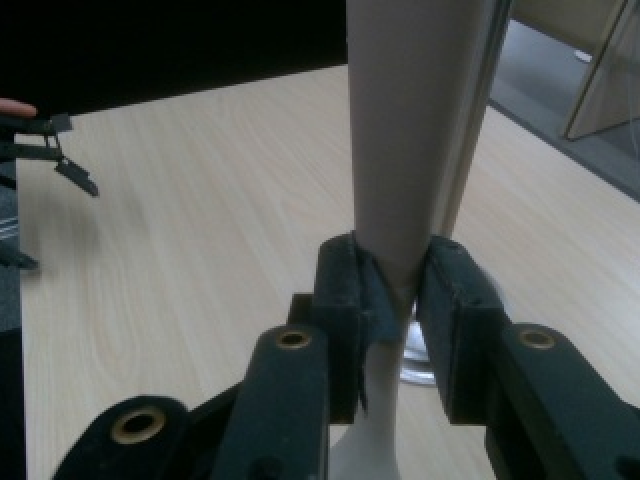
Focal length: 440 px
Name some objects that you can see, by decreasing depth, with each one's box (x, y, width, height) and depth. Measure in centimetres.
round metal object: [400, 306, 36, 80], 32.2 cm
round metal object: [110, 406, 56, 38], 7.1 cm

